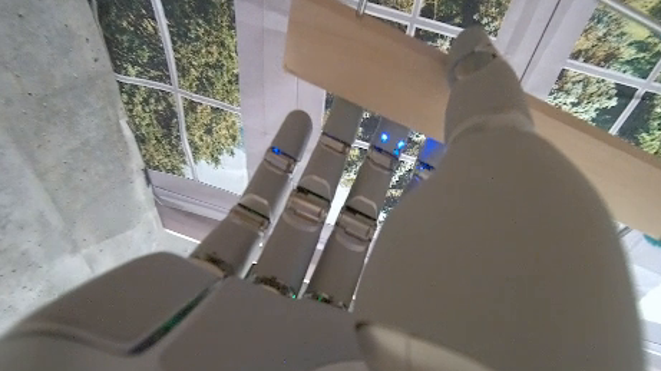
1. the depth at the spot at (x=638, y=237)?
52.2cm
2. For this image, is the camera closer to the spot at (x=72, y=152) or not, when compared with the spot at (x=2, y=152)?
no
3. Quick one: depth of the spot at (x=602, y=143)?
12.6cm
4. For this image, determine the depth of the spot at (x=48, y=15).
60.6cm
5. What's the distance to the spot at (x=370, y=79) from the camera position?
12.9cm
